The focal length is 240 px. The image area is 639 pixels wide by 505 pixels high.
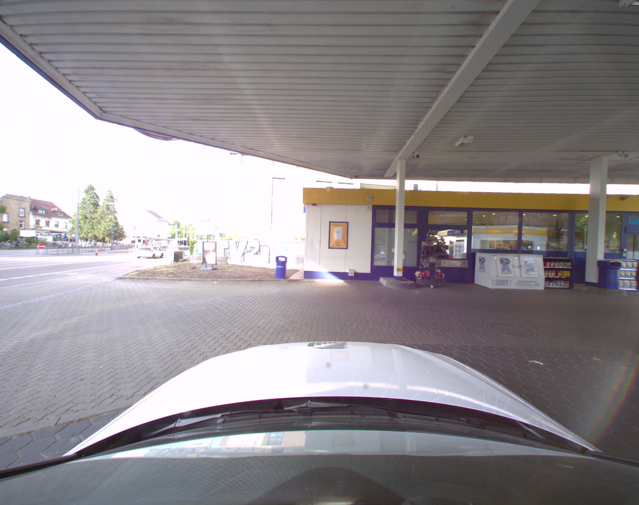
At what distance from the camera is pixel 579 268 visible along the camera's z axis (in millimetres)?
9079

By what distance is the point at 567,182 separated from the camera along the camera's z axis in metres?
10.6

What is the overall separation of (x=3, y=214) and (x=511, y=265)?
3770 inches

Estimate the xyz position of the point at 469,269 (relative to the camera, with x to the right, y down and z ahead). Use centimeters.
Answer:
(560, 70, 922)

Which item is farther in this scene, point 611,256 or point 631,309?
point 611,256

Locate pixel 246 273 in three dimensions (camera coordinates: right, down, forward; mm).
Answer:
(-3733, 1054, 11464)

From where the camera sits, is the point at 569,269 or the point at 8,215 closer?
the point at 569,269

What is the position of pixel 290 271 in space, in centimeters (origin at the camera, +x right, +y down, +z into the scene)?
(-194, 114, 1370)

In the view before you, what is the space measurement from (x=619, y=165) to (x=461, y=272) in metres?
7.04

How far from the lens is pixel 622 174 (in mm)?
10083

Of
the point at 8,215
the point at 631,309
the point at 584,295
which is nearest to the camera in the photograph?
the point at 631,309

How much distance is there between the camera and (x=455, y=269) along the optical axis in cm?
926

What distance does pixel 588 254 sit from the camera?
27.6ft

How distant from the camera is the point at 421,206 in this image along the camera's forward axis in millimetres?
9245

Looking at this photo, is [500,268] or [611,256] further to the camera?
[611,256]

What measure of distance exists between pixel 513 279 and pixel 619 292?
294cm

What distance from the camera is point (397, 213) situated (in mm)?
8444

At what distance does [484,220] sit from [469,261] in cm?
458

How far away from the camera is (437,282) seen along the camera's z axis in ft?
26.6

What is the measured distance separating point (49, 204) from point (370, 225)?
10293cm

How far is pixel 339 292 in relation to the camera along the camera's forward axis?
727 cm

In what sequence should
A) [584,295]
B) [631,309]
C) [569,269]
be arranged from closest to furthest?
[631,309] → [584,295] → [569,269]

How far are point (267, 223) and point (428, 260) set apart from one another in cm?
3355
